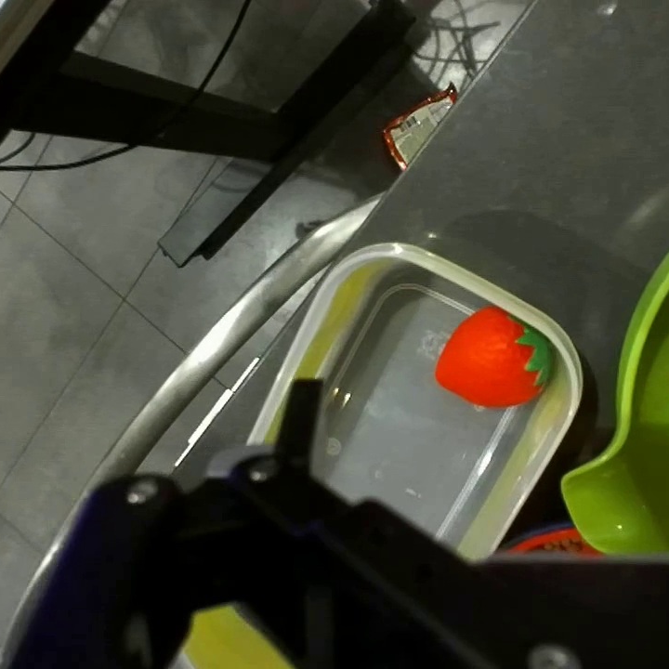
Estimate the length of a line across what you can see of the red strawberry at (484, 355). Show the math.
Real size: about 4.4 cm
Opposite edges: (451, 336), (541, 389)
Size in the image = sqrt((541 - 451)^2 + (389 - 336)^2) = 104 px
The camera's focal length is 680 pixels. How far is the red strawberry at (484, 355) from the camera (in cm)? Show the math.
Depth = focal length * real size / size in the image = 680 * 4.4 / 104 = 28.8 cm
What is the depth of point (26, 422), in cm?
145.8
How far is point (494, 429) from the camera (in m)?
0.34
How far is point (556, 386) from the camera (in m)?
0.29
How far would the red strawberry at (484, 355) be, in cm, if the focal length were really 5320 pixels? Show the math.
Depth = focal length * real size / size in the image = 5320 * 4.4 / 104 = 225.1 cm
